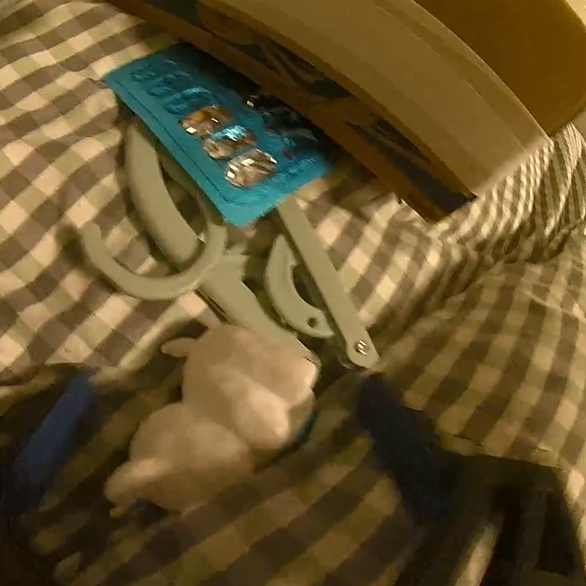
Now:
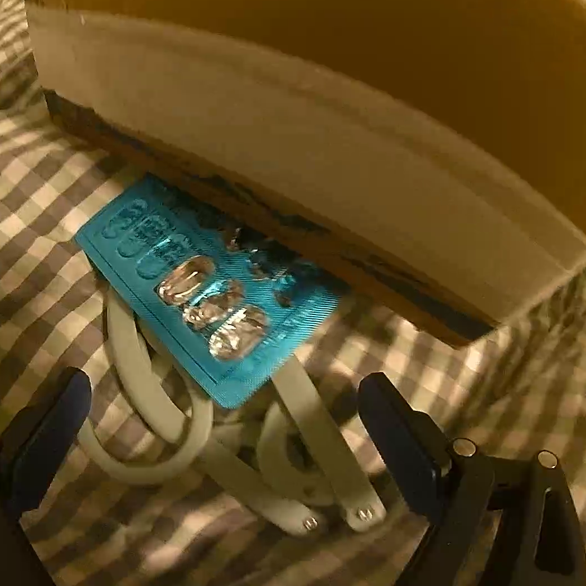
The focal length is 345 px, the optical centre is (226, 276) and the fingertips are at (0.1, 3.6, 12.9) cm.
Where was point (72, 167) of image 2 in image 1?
[111, 24]
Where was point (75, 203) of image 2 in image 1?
[108, 53]
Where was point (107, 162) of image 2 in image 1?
[142, 29]
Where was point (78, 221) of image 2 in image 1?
[107, 67]
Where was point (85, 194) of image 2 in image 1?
[118, 48]
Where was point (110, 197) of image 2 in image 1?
[139, 54]
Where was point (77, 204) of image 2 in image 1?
[110, 54]
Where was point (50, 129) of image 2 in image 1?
out of view
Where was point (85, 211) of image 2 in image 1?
[115, 61]
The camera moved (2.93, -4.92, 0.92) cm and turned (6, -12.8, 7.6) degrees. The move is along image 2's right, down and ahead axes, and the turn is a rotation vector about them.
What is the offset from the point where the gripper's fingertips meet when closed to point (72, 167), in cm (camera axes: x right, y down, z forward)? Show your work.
Match in image 1: (111, 24)
Lens distortion: too large to triangulate
Depth ≈ 13.5 cm
Right of the camera ≈ -6.7 cm
Down from the camera ≈ -4.8 cm
Offset = (right, down, depth) - fingertips = (-6.7, -4.8, 13.5) - (0.1, 3.6, 12.9) = (-6.8, -8.4, 0.6) cm
Between the fingers? no
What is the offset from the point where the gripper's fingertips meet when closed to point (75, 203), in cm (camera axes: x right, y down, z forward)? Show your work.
Match in image 1: (108, 53)
Lens distortion: too large to triangulate
Depth ≈ 13.5 cm
Right of the camera ≈ -6.4 cm
Down from the camera ≈ -3.1 cm
Offset = (right, down, depth) - fingertips = (-6.4, -3.1, 13.5) - (0.1, 3.6, 12.9) = (-6.5, -6.7, 0.6) cm
Between the fingers? no
